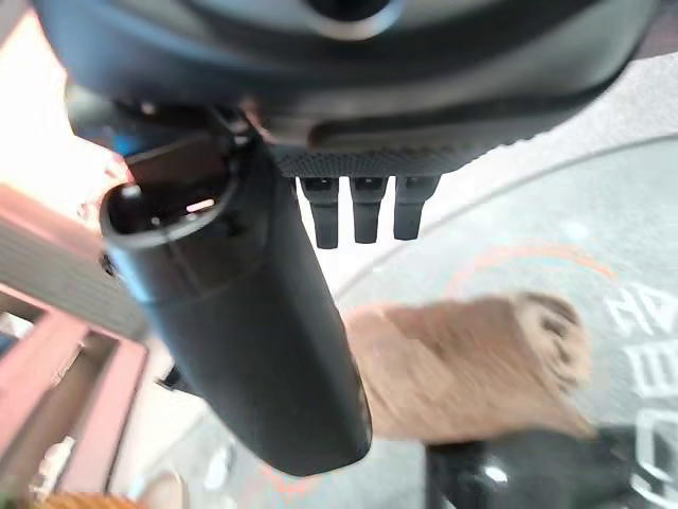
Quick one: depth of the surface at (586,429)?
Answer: 13.5 cm
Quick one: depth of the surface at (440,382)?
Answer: 14.8 cm
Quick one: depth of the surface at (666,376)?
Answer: 12.5 cm
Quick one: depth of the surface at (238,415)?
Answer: 7.3 cm
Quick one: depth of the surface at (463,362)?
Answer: 14.3 cm
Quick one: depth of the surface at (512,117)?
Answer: 5.4 cm
